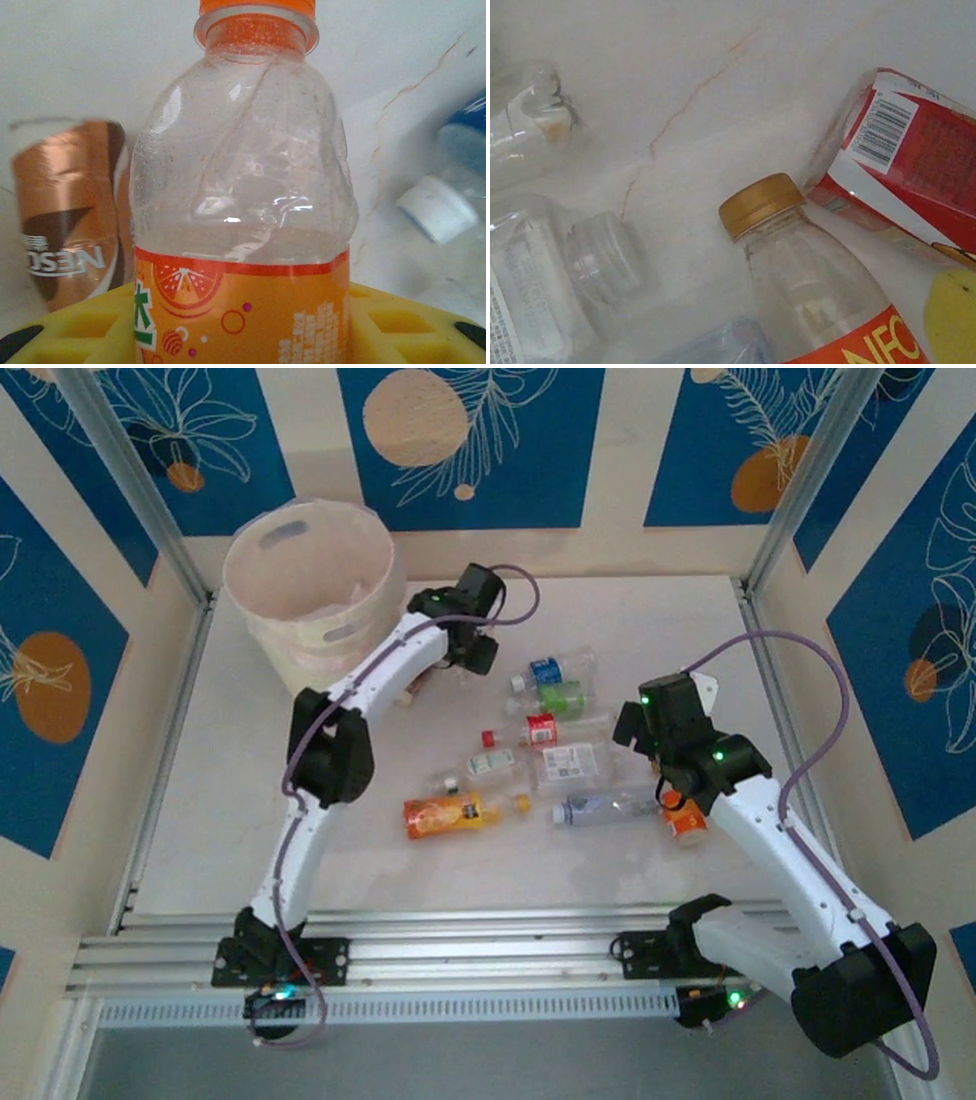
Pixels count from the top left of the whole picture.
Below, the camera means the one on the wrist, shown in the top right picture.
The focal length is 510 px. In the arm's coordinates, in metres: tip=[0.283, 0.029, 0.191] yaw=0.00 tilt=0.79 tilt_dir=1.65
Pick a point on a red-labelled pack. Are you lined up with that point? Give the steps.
Red-labelled pack: pixel (955, 164)
Spot straight below the gripper: (702, 286)
Gap right in the picture ≈ 0.107 m
Gap up in the picture ≈ 0.049 m
Picture right, in the arm's axes = (cos(yaw), sin(yaw)) = (cos(0.00), sin(0.00)) = (1.000, 0.000)
Picture up, in the arm's axes = (-sin(yaw), cos(yaw)) = (0.000, 1.000)
Move = gap right * picture right + gap up * picture up = 0.107 * (1.000, 0.000) + 0.049 * (0.000, 1.000) = (0.107, 0.049) m
Goal = tip + move = (0.283, 0.029) + (0.107, 0.049) = (0.390, 0.078) m
Distance to move = sqrt(0.107^2 + 0.049^2) = 0.118 m
Lined up (within 0.02 m)? 0.118 >= 0.02, so no
